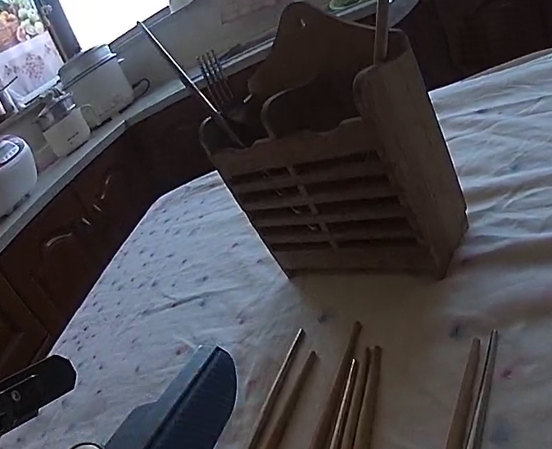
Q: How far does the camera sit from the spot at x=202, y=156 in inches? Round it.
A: 65 inches
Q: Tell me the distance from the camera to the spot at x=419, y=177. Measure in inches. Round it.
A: 11 inches
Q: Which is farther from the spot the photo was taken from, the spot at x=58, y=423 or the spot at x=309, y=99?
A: The spot at x=58, y=423
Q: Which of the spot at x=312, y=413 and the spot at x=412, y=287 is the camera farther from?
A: The spot at x=412, y=287
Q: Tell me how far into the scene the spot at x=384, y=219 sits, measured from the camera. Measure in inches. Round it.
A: 12 inches
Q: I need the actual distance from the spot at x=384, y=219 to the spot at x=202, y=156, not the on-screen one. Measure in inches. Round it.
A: 55 inches
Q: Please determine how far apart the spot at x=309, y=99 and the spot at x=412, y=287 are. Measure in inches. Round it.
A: 5 inches
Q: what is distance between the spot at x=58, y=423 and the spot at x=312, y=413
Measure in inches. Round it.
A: 11 inches
